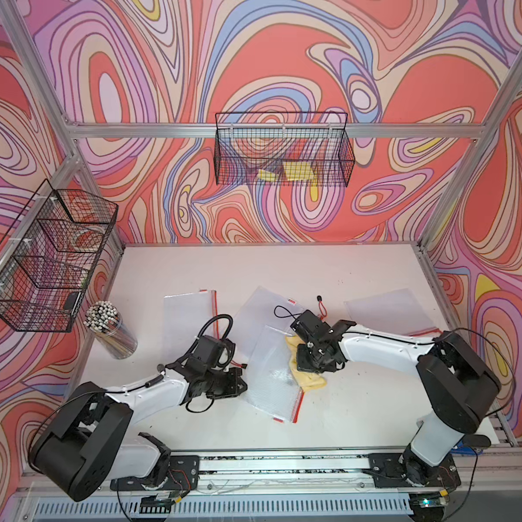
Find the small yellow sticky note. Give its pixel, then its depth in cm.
(269, 175), 83.9 cm
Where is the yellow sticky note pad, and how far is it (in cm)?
(295, 169), 91.5 cm
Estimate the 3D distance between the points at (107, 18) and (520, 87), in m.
1.027
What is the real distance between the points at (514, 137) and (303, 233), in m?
0.674
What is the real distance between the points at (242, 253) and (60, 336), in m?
0.660
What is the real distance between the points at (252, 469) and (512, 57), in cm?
119.4
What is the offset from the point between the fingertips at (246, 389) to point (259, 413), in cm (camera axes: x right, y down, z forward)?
3.4, 5.1, -2.9
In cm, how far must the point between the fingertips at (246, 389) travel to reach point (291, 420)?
14.2
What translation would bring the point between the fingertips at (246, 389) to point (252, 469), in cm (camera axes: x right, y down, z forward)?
1.8, 15.5, -10.3
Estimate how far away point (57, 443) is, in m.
0.437
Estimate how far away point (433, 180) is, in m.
1.070
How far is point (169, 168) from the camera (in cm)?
102.9
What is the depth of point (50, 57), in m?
0.780
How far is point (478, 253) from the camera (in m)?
0.966
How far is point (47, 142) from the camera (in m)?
0.856
